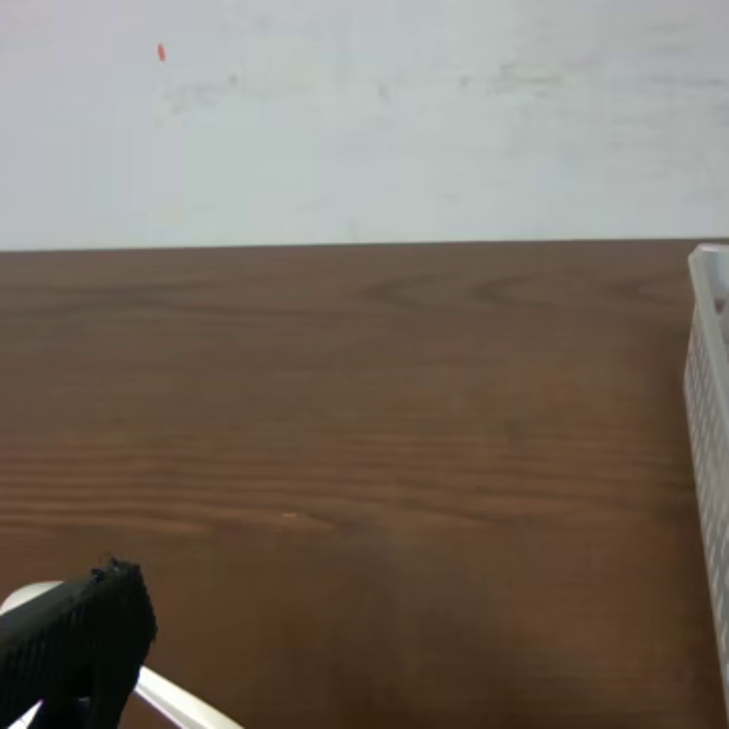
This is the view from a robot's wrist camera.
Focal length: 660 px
For the fingertips to be even with the white spoon, the arm must advance 4 inches.
For pointing at the white spoon, the required shift in the wrist image is down.
To center on the white spoon, the arm must translate left.
